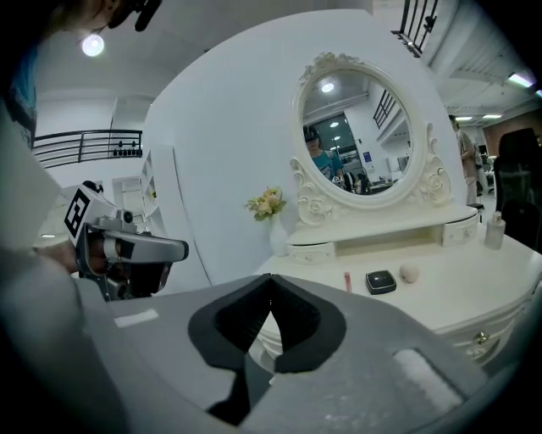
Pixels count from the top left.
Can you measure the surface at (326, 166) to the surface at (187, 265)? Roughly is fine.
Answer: 145 cm
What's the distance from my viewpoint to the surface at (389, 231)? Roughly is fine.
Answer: The depth is 32 cm.
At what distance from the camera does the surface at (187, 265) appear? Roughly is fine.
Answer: About 113 cm from the camera.
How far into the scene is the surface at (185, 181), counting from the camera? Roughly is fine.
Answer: Its depth is about 108 cm.
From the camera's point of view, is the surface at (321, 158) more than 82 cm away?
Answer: no
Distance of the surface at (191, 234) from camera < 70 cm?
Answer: no
